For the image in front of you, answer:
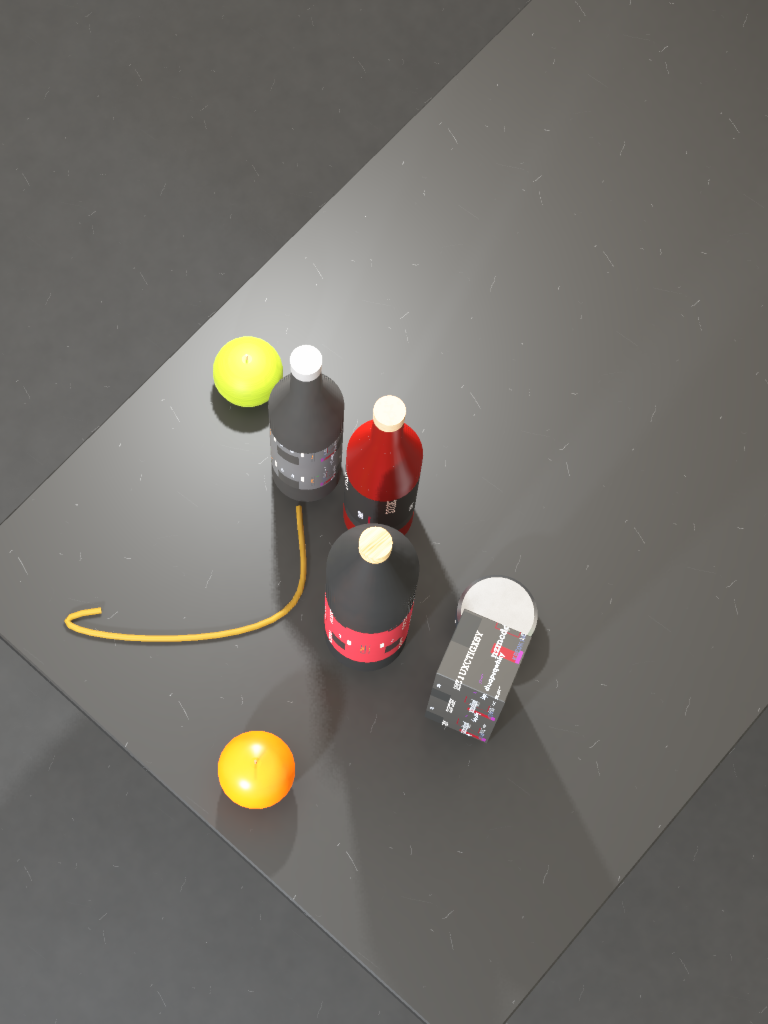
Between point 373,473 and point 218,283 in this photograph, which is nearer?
point 373,473

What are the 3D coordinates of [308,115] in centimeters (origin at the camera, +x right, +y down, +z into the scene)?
(-11.9, -62.6, 293.8)

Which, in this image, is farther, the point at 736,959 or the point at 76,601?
the point at 736,959

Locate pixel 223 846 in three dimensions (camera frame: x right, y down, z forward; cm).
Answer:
(-22.1, 46.2, 257.0)

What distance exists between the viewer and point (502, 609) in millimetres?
1952

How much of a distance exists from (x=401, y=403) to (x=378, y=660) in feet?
1.040

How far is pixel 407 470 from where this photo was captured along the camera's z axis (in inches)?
71.68

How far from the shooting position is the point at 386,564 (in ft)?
5.584

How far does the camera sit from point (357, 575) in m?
1.713

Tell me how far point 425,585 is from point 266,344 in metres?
0.312

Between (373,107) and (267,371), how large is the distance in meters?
1.074

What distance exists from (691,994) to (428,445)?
95.0cm

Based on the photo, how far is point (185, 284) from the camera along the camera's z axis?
2837 millimetres

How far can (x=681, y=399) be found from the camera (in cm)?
207.3

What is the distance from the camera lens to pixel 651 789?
6.341ft

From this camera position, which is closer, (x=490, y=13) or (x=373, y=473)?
(x=373, y=473)

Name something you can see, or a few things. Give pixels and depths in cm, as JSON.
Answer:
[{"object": "bottle", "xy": [306, 429], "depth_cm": 183.0}]

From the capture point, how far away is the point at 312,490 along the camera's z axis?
1985 millimetres
